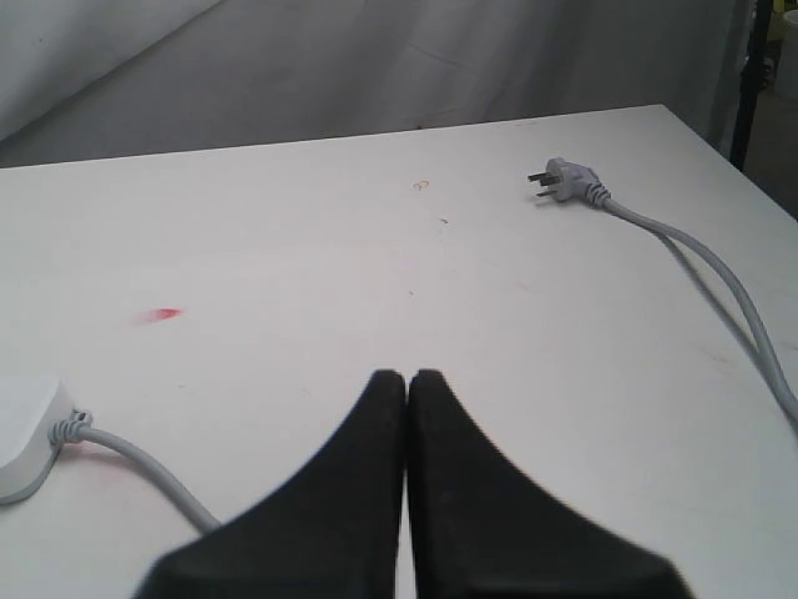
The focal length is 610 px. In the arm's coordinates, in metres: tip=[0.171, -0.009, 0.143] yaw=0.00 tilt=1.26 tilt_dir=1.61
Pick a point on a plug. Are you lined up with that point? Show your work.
Plug: pixel (566, 180)
Spot straight below the gripper: below the picture
Gap right in the picture: about 0.124 m
Gap up in the picture: about 0.370 m
Picture right, in the arm's axes = (cos(yaw), sin(yaw)) = (cos(0.00), sin(0.00)) = (1.000, 0.000)
Picture up, in the arm's axes = (-sin(yaw), cos(yaw)) = (0.000, 1.000)
Move = gap right * picture right + gap up * picture up = 0.124 * (1.000, 0.000) + 0.370 * (0.000, 1.000) = (0.124, 0.370) m
Goal = tip + move = (0.171, -0.009) + (0.124, 0.370) = (0.295, 0.361) m
Distance to move = sqrt(0.124^2 + 0.370^2) = 0.390 m
Lined up (within 0.02 m)? 0.390 >= 0.02, so no
